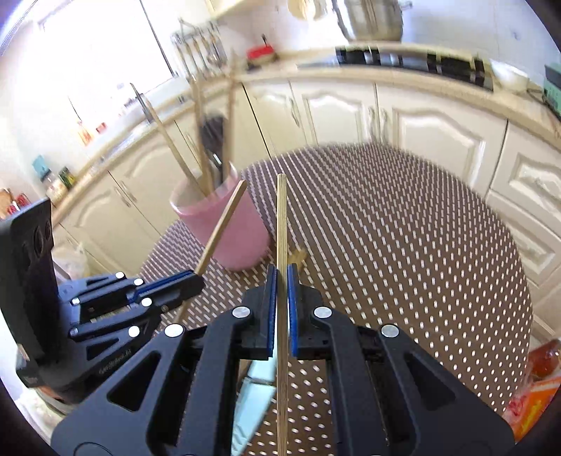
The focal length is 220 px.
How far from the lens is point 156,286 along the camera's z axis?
12.8cm

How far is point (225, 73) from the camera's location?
1245 mm

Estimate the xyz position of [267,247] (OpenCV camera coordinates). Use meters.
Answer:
(-0.018, 0.035, 0.258)

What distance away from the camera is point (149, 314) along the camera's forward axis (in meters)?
0.103

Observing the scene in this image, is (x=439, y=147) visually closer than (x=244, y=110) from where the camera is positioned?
Yes

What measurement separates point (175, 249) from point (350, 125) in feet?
2.073

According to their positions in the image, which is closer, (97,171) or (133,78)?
(97,171)

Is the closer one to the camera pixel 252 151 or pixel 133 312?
pixel 133 312

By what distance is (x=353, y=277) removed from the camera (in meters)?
0.200

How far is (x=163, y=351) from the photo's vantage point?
0.165 feet

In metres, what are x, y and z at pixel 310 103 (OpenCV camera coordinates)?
(0.104, -0.423, 0.715)

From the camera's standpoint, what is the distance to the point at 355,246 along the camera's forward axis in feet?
0.737

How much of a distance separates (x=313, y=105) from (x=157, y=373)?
0.824m

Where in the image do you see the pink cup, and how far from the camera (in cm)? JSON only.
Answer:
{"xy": [238, 239], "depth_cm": 22.9}

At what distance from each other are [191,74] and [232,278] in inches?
58.58

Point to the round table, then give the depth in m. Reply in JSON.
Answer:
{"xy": [403, 228], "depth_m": 0.218}

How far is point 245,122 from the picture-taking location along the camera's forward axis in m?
1.106

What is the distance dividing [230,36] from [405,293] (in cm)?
179.0

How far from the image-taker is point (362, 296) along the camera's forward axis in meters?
0.184
